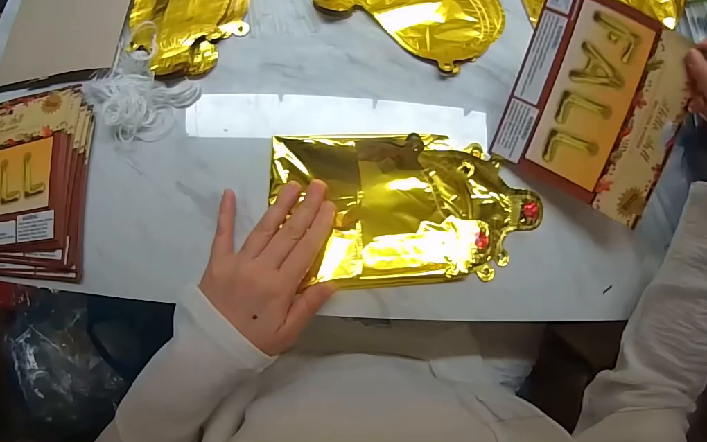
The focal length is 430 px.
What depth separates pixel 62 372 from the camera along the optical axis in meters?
0.621

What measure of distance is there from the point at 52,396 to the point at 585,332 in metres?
1.078

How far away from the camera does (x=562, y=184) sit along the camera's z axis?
37.8cm

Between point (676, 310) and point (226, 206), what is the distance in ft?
1.378

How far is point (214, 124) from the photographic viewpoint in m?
2.026

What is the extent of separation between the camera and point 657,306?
1.046 feet

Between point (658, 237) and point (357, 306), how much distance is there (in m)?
0.357

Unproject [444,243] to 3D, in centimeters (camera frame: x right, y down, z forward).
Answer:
(8.2, 2.0, 37.8)

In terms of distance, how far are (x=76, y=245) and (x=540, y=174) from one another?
17.99 inches

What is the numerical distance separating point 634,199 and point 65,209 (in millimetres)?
546

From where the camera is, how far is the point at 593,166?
0.352 m

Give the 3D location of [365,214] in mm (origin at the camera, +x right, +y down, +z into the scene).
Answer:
(11, -6, 384)

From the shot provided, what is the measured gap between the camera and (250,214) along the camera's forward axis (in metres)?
0.374

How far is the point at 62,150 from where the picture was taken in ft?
1.155

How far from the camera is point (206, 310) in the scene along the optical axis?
0.338 metres

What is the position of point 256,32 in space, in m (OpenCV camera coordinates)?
(-0.099, -0.195, 0.401)

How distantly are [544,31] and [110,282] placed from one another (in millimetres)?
472

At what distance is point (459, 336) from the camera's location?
1.722 feet
